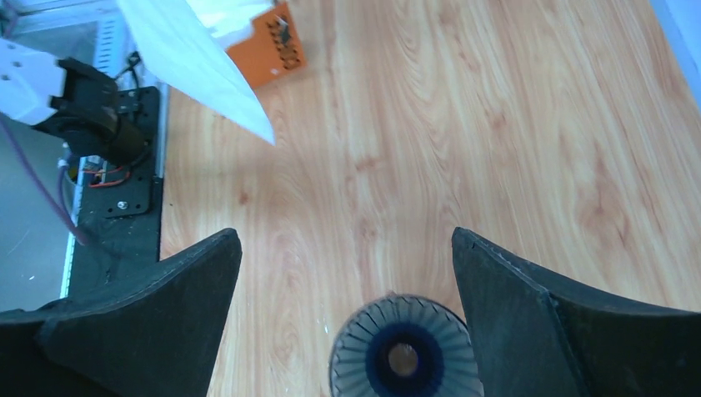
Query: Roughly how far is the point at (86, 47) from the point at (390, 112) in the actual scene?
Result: 20.4 inches
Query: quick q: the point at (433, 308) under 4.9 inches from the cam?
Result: No
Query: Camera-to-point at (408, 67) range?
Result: 20.1 inches
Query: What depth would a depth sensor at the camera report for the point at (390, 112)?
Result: 19.4 inches
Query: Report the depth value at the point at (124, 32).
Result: 22.8 inches
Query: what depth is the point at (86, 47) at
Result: 22.8 inches
